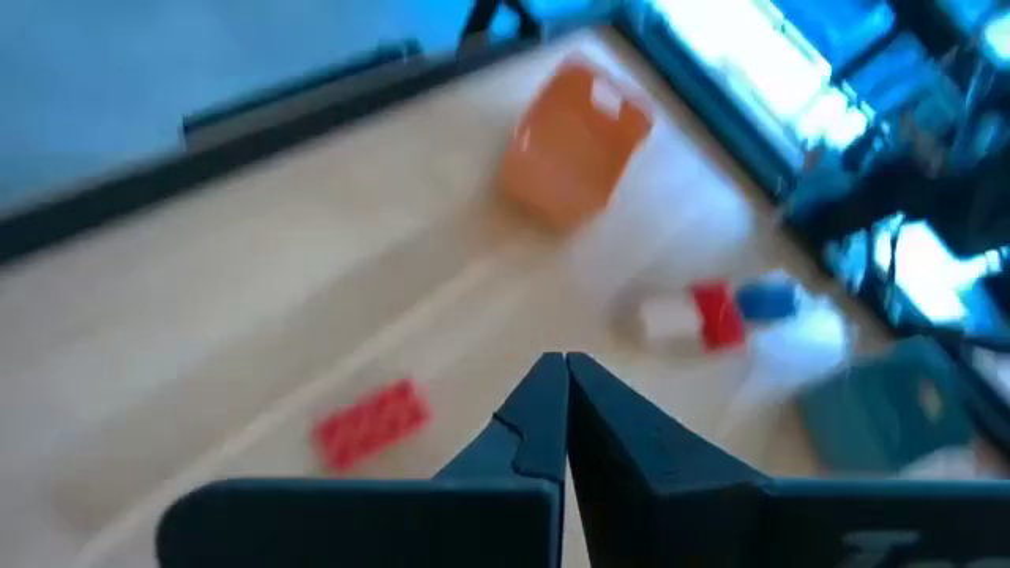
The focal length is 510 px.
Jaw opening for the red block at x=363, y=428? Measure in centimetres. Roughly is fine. 3
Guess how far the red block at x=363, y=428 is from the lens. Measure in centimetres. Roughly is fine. 30
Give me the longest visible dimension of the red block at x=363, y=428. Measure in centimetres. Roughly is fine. 7
